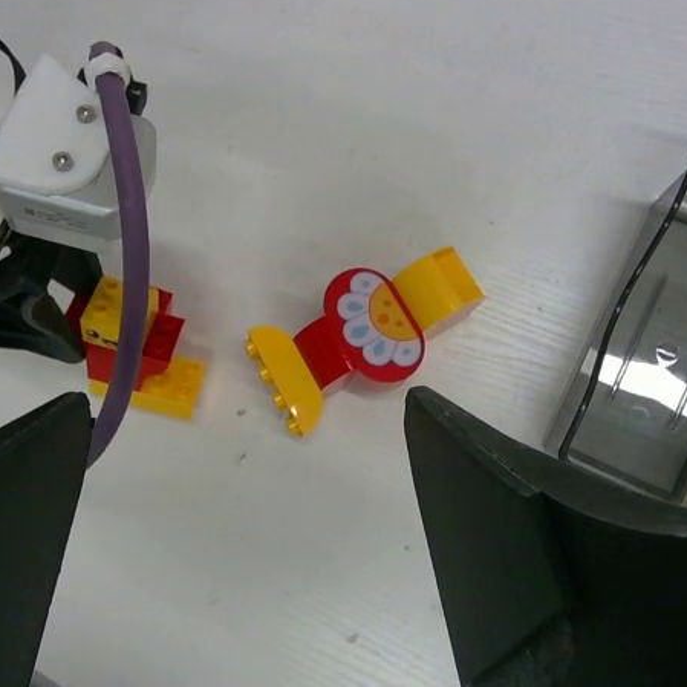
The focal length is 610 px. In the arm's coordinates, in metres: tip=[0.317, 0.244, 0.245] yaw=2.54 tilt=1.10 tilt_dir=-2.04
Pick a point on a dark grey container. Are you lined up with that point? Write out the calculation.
Dark grey container: pixel (669, 364)
Spot straight below the gripper: (354, 432)
Gap right in the picture ≈ 0.169 m
Gap up in the picture ≈ 0.031 m
Picture right, in the arm's axes = (cos(yaw), sin(yaw)) = (cos(2.54), sin(2.54)) = (-0.824, 0.566)
Picture up, in the arm's axes = (-sin(yaw), cos(yaw)) = (-0.566, -0.824)
Move = gap right × picture right + gap up × picture up = 0.169 × (-0.824, 0.566) + 0.031 × (-0.566, -0.824) = (-0.157, 0.070) m
Goal = tip + move = (0.317, 0.244) + (-0.157, 0.070) = (0.160, 0.314) m
Distance to move = √((-0.157)² + 0.070²) = 0.172 m
Lined up (within 0.02 m)? 0.172 ≥ 0.02, so no
